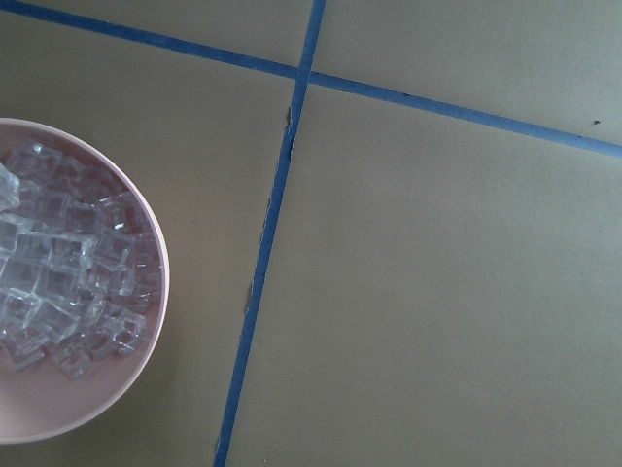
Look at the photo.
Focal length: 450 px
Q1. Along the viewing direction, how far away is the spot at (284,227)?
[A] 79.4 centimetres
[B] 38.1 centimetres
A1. B

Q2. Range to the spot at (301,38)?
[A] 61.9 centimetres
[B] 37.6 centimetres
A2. B

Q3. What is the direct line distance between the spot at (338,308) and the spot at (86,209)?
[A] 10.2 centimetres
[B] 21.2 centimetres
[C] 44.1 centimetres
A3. B

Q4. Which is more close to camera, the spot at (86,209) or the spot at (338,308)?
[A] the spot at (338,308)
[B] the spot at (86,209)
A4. B

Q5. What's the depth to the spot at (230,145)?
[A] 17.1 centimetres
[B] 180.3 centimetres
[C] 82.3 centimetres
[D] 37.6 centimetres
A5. D

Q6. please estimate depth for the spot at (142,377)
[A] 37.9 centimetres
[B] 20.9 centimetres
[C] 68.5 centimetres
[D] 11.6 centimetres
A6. A

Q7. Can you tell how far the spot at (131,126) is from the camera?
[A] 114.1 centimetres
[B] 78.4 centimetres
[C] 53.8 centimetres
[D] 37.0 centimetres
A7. D

